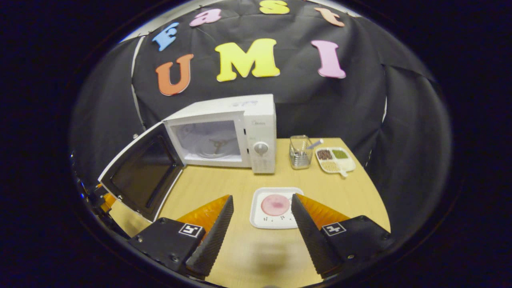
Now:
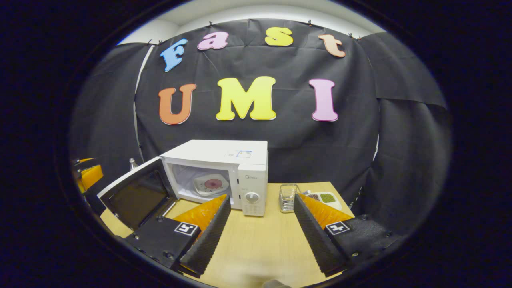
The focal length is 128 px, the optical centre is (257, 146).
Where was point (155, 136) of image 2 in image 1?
[157, 110]
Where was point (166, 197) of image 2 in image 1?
[172, 165]
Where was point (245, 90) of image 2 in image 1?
[245, 51]
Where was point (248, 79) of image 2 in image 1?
[247, 42]
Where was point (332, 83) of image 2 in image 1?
[335, 45]
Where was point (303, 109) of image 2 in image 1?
[307, 65]
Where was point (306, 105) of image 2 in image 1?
[310, 61]
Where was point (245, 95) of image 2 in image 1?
[245, 56]
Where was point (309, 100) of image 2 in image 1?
[313, 57]
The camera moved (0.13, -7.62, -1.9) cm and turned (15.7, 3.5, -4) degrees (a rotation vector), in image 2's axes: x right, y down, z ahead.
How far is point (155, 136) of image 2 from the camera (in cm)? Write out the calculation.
In image 1: (157, 110)
Lens distortion: too large to triangulate
Depth by eye ≈ 76.1 cm
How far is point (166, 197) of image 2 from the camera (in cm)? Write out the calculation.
In image 1: (172, 165)
Lens distortion: too large to triangulate
Depth by eye ≈ 43.0 cm
